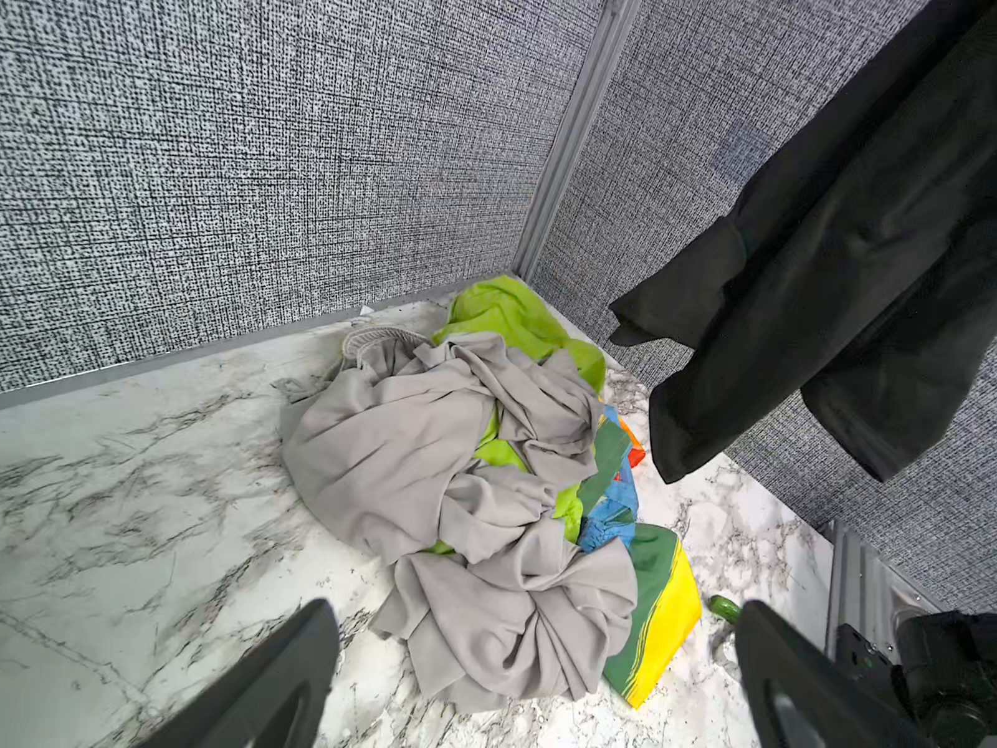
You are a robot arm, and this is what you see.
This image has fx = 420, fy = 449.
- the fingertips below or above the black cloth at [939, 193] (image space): below
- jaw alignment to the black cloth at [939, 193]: 0.206 m right and 0.074 m up
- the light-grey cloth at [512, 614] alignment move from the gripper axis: 0.015 m left and 0.236 m down
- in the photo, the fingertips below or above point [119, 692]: above
